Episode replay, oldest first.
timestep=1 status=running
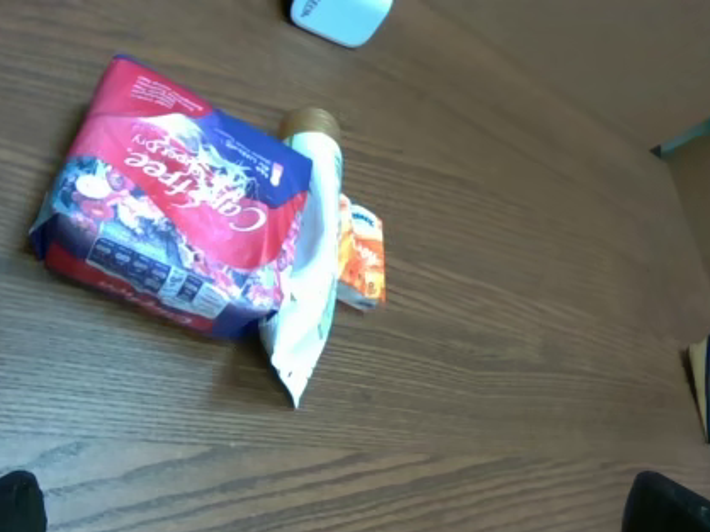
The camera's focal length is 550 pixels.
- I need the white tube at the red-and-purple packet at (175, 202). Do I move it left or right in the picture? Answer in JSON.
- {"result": "left"}
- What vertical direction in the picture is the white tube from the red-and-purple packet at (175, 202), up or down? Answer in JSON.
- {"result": "down"}
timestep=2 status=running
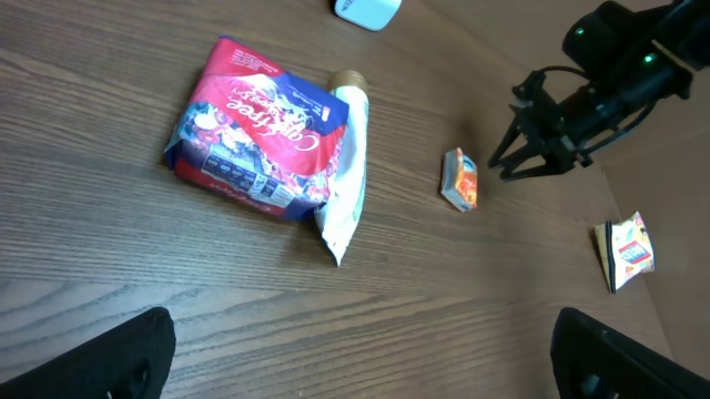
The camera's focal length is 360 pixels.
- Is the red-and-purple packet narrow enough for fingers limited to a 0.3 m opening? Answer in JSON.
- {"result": true}
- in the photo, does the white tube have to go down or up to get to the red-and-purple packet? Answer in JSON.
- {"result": "up"}
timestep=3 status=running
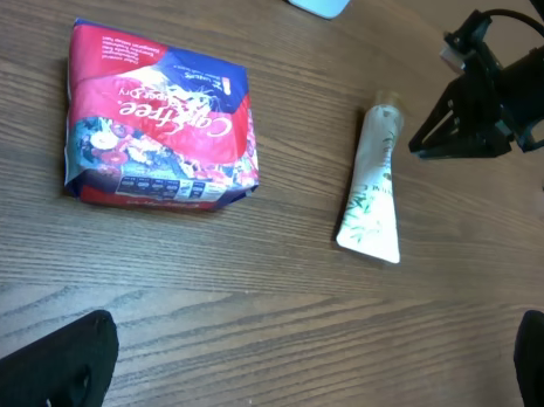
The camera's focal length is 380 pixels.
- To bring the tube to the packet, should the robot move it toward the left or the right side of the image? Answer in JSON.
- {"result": "left"}
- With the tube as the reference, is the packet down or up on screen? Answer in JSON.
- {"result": "up"}
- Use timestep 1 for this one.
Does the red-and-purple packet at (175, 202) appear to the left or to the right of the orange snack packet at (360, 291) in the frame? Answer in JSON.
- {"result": "left"}
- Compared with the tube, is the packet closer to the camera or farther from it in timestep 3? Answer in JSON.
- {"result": "closer"}
